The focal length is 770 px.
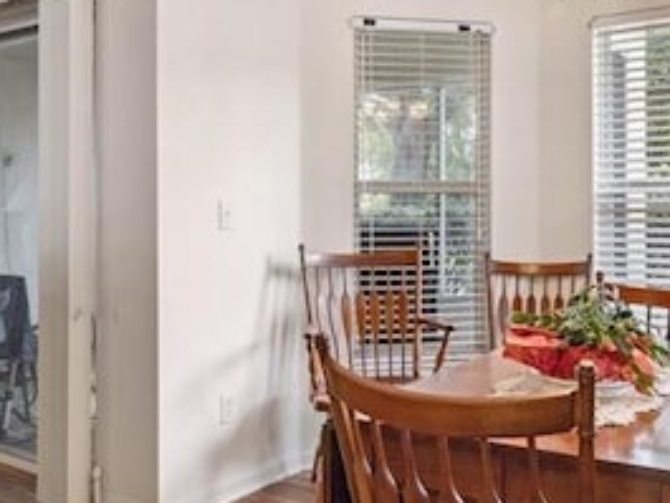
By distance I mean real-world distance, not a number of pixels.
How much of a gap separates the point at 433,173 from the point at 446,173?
61 mm

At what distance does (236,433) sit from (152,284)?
2.44ft

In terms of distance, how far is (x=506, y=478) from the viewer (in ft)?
4.40

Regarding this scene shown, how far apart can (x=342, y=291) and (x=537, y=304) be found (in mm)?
849

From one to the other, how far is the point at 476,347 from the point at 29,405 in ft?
6.66

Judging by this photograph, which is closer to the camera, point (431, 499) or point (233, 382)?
point (431, 499)

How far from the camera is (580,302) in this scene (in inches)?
73.0

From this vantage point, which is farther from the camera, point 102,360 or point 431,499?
point 102,360

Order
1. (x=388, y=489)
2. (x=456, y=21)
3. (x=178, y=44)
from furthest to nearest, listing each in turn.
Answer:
1. (x=456, y=21)
2. (x=178, y=44)
3. (x=388, y=489)

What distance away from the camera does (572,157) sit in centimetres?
350

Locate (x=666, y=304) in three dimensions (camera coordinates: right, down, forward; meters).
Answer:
(1.11, 0.18, 2.47)

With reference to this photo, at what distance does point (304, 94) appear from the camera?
3536mm

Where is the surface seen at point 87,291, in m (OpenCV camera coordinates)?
(-0.94, 0.15, 3.15)

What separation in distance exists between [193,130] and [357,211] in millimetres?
915

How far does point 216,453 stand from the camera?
3.17 m

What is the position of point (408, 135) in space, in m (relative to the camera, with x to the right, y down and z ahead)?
(0.36, -0.55, 3.60)

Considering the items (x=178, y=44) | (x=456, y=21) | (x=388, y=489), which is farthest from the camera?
(x=456, y=21)

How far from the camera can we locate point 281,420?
3.48 metres

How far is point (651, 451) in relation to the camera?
1291mm

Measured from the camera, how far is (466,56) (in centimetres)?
355

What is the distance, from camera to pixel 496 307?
333cm

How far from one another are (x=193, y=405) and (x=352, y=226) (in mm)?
1079
